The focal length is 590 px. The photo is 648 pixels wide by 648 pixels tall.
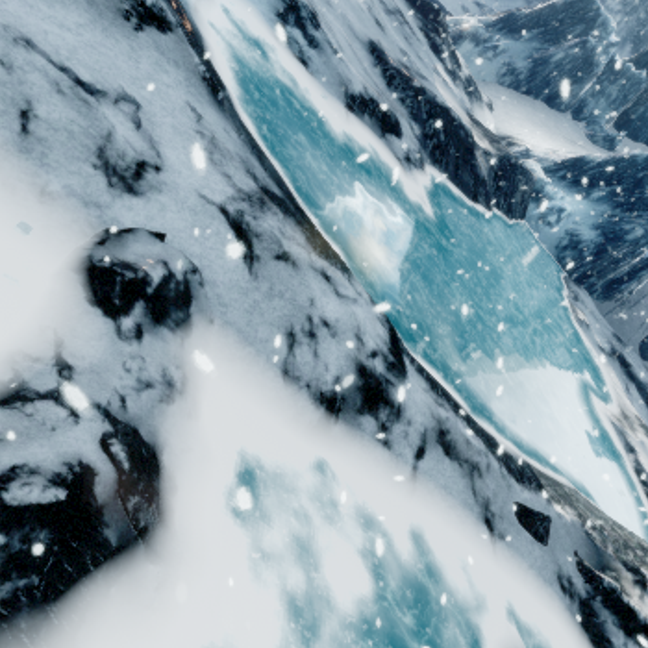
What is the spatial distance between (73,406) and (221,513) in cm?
146

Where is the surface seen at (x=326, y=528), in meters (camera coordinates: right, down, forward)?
(0.00, 1.79, 5.10)

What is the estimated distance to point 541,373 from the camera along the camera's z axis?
14826 mm

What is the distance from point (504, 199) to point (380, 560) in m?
18.0

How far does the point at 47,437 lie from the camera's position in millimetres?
3056

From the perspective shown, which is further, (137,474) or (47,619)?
(137,474)

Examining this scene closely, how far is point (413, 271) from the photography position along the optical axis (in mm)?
11276

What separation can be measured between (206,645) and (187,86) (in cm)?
538

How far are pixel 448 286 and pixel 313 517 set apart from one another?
833cm

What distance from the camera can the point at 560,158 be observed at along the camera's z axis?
29024mm

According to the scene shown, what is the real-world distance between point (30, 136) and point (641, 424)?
19.8m

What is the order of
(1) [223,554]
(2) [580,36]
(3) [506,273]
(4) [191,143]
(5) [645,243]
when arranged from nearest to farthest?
(1) [223,554] < (4) [191,143] < (3) [506,273] < (5) [645,243] < (2) [580,36]

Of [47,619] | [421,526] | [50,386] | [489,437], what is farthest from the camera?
[489,437]

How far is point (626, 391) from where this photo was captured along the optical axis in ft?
70.5

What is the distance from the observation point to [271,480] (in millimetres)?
4874

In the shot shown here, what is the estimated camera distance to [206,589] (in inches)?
148

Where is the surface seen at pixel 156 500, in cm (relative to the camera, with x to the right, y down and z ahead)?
(-105, 110, 353)

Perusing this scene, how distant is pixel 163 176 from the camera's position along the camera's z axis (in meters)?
5.16

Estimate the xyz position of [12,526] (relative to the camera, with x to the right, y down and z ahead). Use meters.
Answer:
(-1.50, 0.97, 2.64)

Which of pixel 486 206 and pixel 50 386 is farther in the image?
pixel 486 206

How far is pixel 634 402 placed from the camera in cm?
2129

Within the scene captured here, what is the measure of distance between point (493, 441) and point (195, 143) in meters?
5.82

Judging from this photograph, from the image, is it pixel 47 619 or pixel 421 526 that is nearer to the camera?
pixel 47 619
